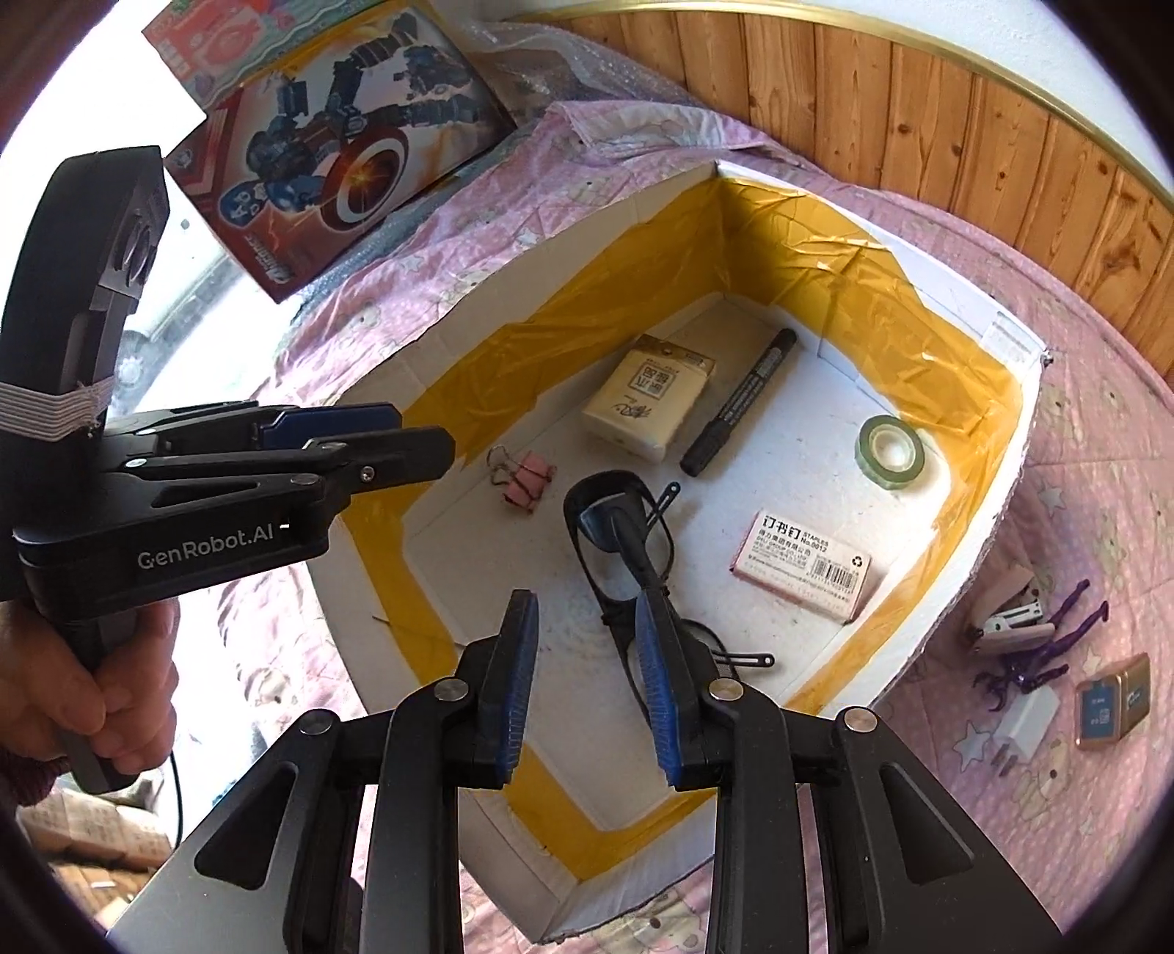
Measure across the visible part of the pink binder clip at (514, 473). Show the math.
Physical span ≈ 4.4 cm
Endpoints: (486, 457), (544, 490)
Span in pixels = √((544 - 486)² + (490 - 457)²) = 67 px
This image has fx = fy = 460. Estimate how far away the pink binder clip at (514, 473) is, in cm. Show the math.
Distance from the camera = focal length × physical span / span in pixels = 460 × 4.4 / 67 = 30.2 cm
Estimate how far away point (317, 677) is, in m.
0.26
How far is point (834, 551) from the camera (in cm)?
21.0
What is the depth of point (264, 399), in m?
0.41
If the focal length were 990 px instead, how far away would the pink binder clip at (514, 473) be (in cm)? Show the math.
Distance from the camera = focal length × physical span / span in pixels = 990 × 4.4 / 67 = 65.0 cm
